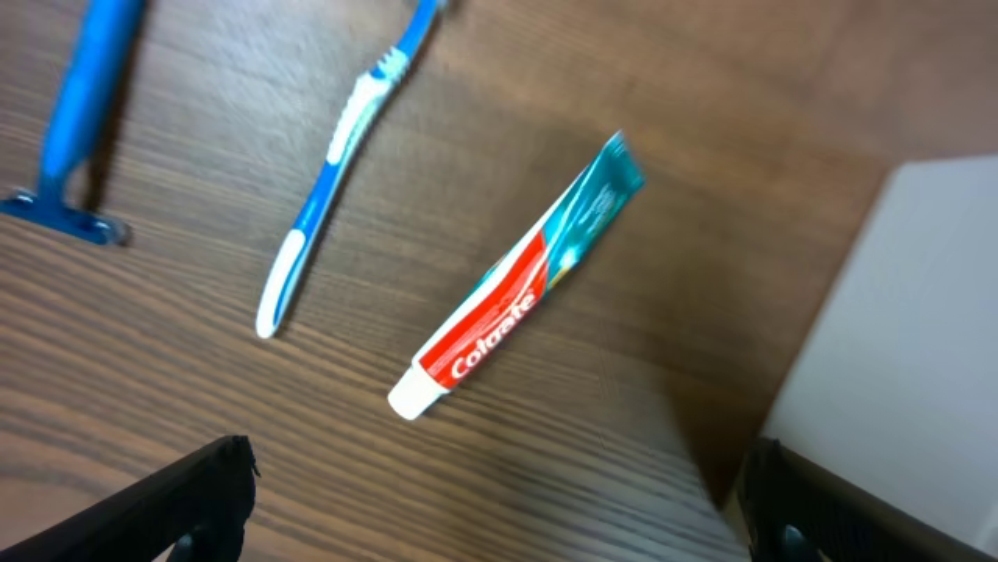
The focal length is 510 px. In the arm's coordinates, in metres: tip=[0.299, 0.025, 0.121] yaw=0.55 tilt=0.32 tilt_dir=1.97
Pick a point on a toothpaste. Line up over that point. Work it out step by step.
Toothpaste: at (515, 305)
Going straight down, the gripper lands at: (484, 329)
Gap right in the picture ~ 0.013 m
Gap up in the picture ~ 0.011 m
Picture right, in the arm's axes = (cos(yaw), sin(yaw)) = (cos(0.55), sin(0.55)) = (0.853, 0.523)
Picture up, in the arm's axes = (-sin(yaw), cos(yaw)) = (-0.523, 0.853)
Move = gap right * picture right + gap up * picture up = 0.013 * (0.853, 0.523) + 0.011 * (-0.523, 0.853) = (0.005, 0.016) m
Target = tip + move = (0.299, 0.025) + (0.005, 0.016) = (0.304, 0.041) m
Length of the move = sqrt(0.005**2 + 0.016**2) = 0.017 m
Lined up before moving (within 0.02 m)? 0.017 < 0.02, so yes
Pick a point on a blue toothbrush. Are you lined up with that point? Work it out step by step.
Blue toothbrush: at (337, 172)
Going straight down, the gripper lands at: (484, 329)
Gap right in the picture ~ -0.059 m
Gap up in the picture ~ 0.062 m
Picture right, in the arm's axes = (cos(yaw), sin(yaw)) = (cos(0.55), sin(0.55)) = (0.853, 0.523)
Picture up, in the arm's axes = (-sin(yaw), cos(yaw)) = (-0.523, 0.853)
Move = gap right * picture right + gap up * picture up = -0.059 * (0.853, 0.523) + 0.062 * (-0.523, 0.853) = (-0.083, 0.022) m
Target = tip + move = (0.299, 0.025) + (-0.083, 0.022) = (0.216, 0.047) m
Length of the move = sqrt((-0.083)**2 + 0.022**2) = 0.086 m
Lined up (within 0.02 m)? 0.086 >= 0.02, so no
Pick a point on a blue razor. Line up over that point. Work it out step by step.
Blue razor: at (78, 127)
Going straight down, the gripper lands at: (484, 329)
Gap right in the picture ~ -0.153 m
Gap up in the picture ~ 0.077 m
Picture right, in the arm's axes = (cos(yaw), sin(yaw)) = (cos(0.55), sin(0.55)) = (0.853, 0.523)
Picture up, in the arm's axes = (-sin(yaw), cos(yaw)) = (-0.523, 0.853)
Move = gap right * picture right + gap up * picture up = -0.153 * (0.853, 0.523) + 0.077 * (-0.523, 0.853) = (-0.171, -0.014) m
Target = tip + move = (0.299, 0.025) + (-0.171, -0.014) = (0.128, 0.011) m
Length of the move = sqrt((-0.171)**2 + (-0.014)**2) = 0.172 m
Lined up before moving (within 0.02 m)? 0.172 >= 0.02, so no
